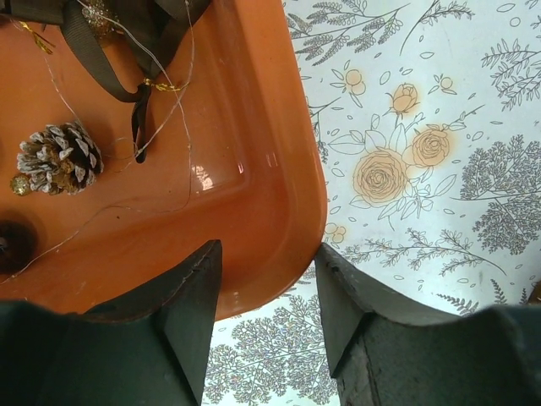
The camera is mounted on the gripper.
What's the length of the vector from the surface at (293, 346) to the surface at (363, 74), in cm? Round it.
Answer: 22
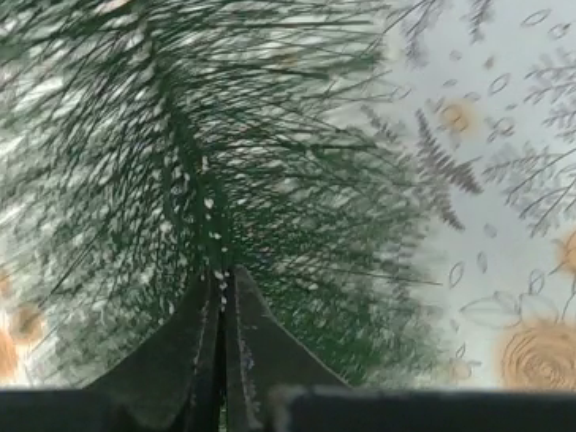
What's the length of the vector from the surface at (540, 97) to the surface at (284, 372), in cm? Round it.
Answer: 24
